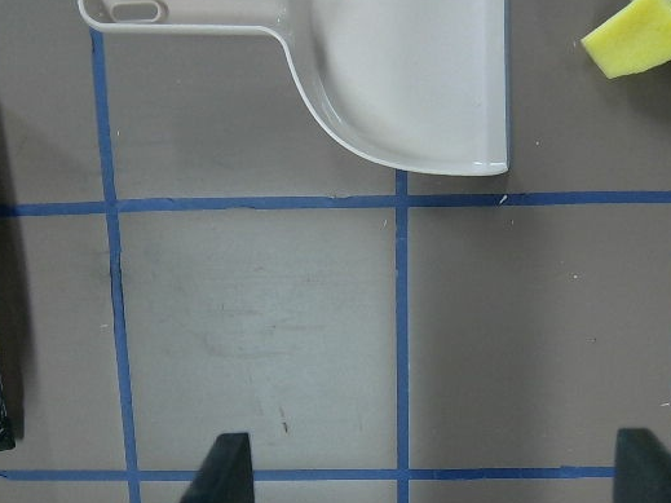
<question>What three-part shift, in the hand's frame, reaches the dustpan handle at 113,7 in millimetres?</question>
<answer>left by 197 mm; up by 171 mm; forward by 268 mm</answer>
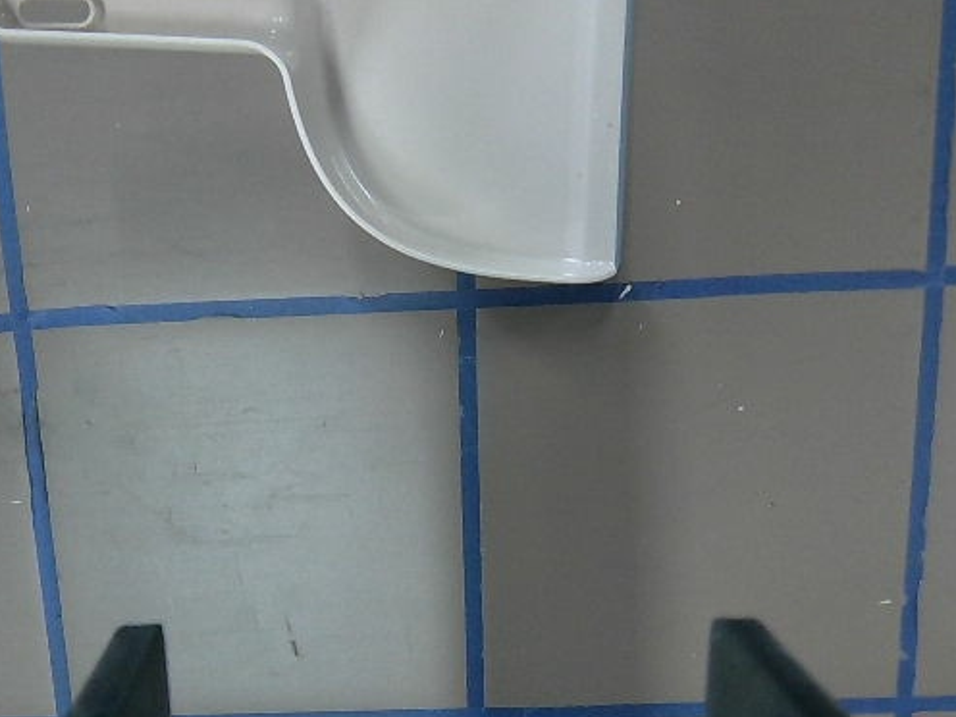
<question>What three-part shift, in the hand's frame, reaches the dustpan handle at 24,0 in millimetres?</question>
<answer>left by 161 mm; up by 161 mm; forward by 247 mm</answer>
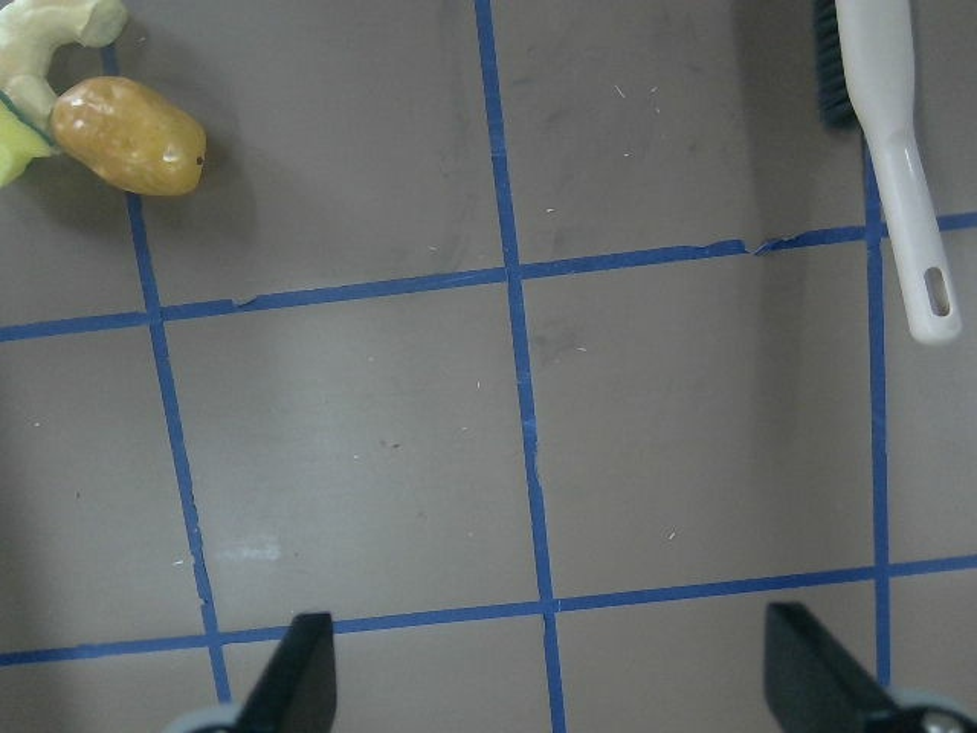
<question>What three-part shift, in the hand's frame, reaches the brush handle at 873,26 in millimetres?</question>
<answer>right by 198 mm; up by 223 mm; forward by 258 mm</answer>
